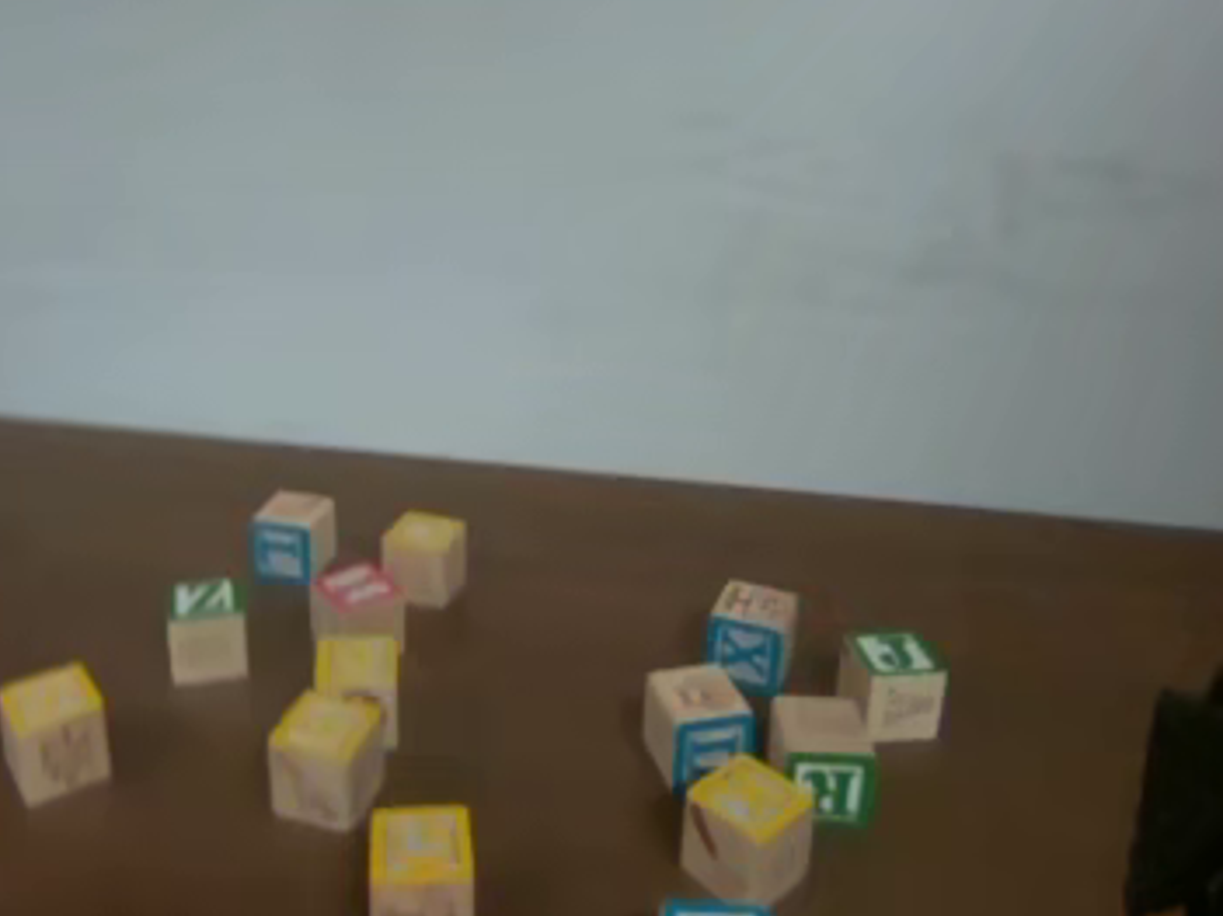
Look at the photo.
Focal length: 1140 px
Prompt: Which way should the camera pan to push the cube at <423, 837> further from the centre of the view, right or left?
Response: right

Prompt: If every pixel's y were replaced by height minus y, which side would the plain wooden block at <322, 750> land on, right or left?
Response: left

